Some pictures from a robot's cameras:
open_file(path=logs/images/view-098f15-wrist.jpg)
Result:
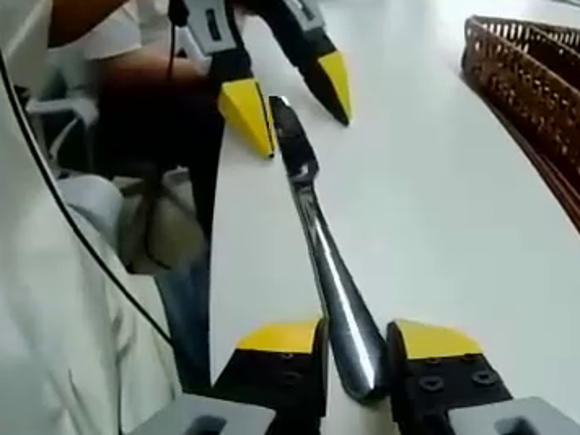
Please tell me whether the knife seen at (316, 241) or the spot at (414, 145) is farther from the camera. The spot at (414, 145).
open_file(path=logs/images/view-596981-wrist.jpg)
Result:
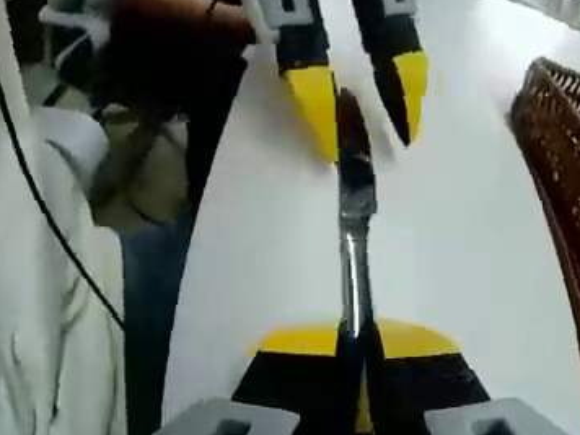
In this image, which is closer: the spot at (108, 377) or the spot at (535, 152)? The spot at (535, 152).
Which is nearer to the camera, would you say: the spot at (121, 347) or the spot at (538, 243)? The spot at (538, 243).
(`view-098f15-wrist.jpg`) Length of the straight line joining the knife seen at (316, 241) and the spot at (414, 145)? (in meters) 0.096 meters.
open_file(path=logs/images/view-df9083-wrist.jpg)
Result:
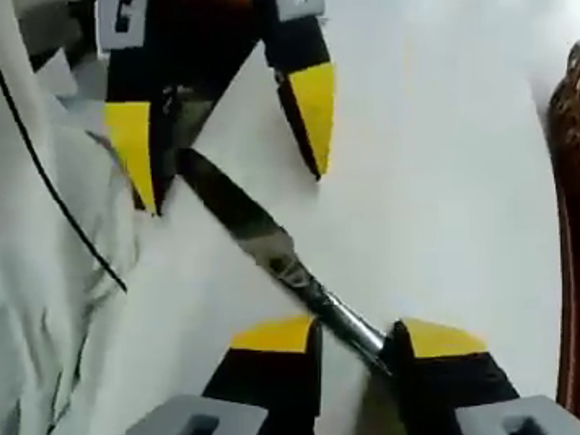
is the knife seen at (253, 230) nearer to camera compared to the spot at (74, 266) Yes.
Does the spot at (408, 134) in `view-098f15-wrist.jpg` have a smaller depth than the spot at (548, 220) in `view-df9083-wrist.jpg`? No.
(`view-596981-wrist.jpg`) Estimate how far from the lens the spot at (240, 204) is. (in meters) 0.164 meters.
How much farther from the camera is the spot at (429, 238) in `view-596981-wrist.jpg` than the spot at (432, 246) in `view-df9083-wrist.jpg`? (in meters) 0.024 meters.
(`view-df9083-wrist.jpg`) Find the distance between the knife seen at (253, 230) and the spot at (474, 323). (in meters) 0.102 meters.
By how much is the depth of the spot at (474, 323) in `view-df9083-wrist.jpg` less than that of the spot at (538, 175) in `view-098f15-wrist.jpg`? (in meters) 0.049 meters.
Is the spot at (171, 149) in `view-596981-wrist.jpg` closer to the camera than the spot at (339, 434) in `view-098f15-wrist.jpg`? No.
